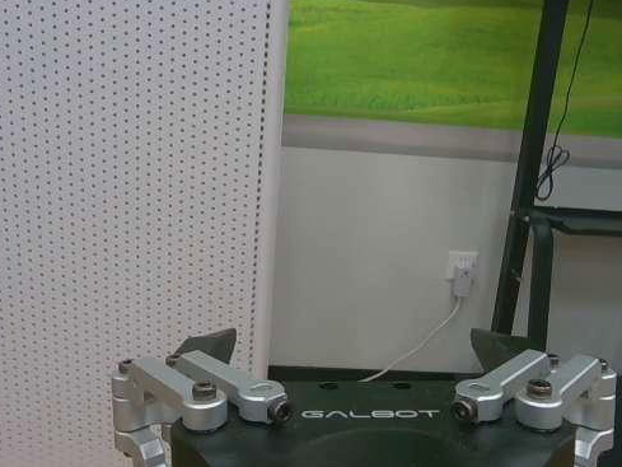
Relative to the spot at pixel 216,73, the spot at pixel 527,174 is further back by forty-four centimetres.
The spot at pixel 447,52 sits one hundred twenty-five centimetres from the camera.
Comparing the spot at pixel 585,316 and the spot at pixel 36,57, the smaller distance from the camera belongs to the spot at pixel 36,57.
